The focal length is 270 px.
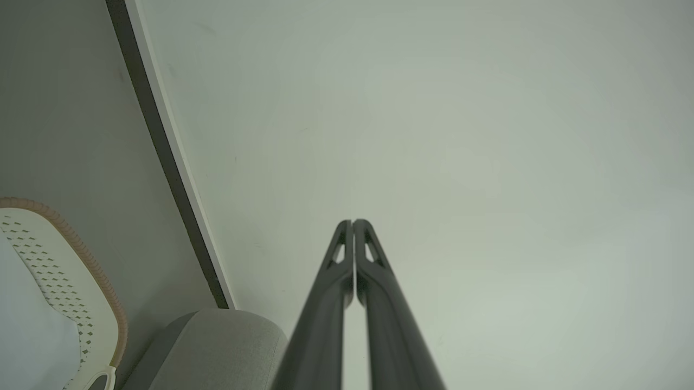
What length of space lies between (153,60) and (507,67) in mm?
756

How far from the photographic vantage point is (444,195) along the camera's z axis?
2.307 ft

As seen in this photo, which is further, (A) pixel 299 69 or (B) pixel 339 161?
(B) pixel 339 161

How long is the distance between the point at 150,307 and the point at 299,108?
613 mm

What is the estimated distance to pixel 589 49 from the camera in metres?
0.52

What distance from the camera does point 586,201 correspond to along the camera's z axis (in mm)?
692

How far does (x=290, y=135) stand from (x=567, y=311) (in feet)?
3.62

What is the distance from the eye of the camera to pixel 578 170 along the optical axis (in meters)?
0.65

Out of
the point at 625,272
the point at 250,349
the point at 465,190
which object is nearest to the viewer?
the point at 250,349

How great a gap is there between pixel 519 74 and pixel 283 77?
0.51 m

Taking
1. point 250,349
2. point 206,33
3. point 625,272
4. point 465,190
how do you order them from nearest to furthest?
point 206,33 → point 250,349 → point 465,190 → point 625,272

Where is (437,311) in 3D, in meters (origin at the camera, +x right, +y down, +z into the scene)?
(0.318, 0.372, 0.928)

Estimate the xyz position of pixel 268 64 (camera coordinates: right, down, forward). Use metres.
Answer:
(-0.170, -0.303, 0.556)

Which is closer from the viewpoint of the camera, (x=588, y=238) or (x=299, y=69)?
(x=299, y=69)

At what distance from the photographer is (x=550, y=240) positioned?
2.494 ft

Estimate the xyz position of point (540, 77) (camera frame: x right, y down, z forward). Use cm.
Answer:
(41.5, -28.0, 55.2)

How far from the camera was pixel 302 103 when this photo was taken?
595 millimetres

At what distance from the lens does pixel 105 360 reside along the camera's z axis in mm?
381

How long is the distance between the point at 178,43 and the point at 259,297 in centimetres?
76.8

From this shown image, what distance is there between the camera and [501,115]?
596 mm

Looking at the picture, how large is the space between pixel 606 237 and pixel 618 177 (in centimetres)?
19.8

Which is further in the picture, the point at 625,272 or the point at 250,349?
the point at 625,272

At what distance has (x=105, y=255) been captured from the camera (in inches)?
20.41
